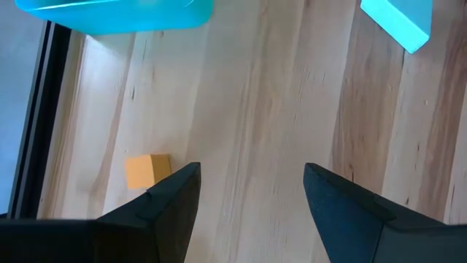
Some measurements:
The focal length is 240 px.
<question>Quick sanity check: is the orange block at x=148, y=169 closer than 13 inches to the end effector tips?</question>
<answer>yes</answer>
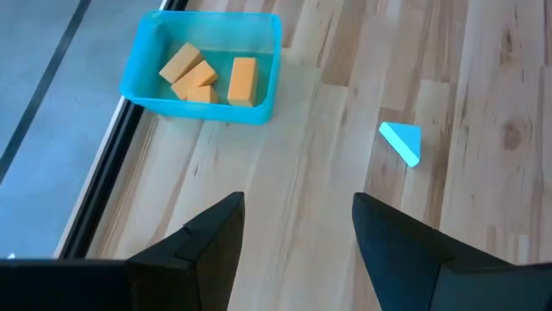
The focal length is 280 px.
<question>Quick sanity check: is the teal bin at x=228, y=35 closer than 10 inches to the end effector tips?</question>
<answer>no</answer>
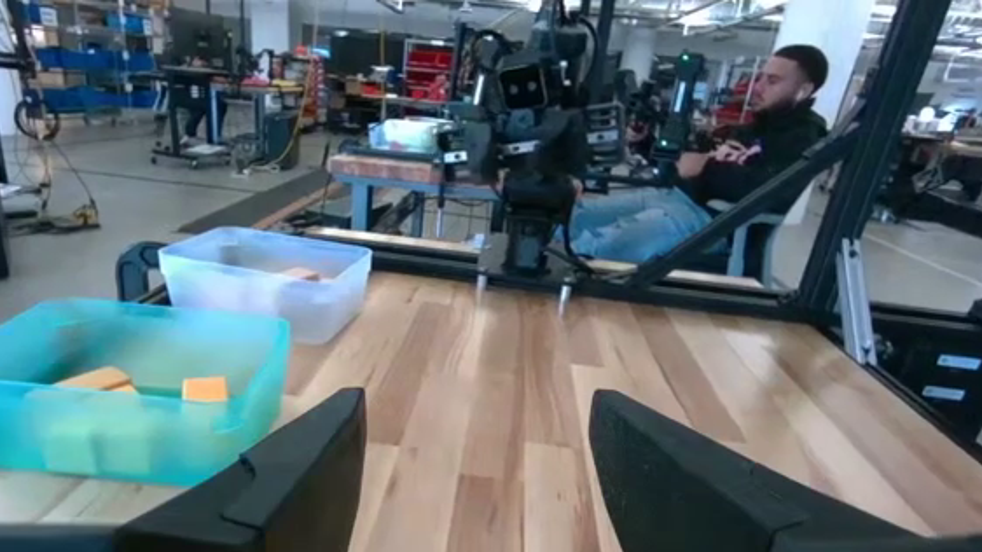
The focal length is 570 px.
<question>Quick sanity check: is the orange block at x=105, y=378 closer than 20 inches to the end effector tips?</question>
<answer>yes</answer>
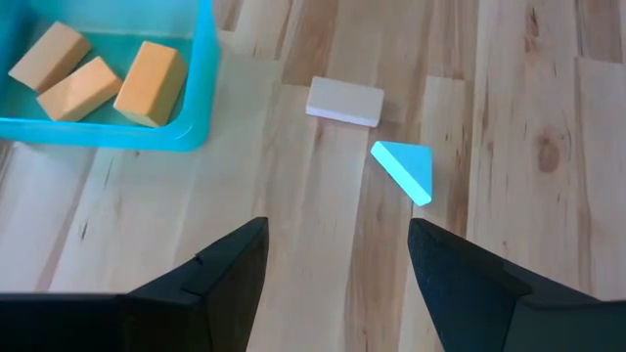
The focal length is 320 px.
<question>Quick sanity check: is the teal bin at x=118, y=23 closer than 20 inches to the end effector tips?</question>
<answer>yes</answer>
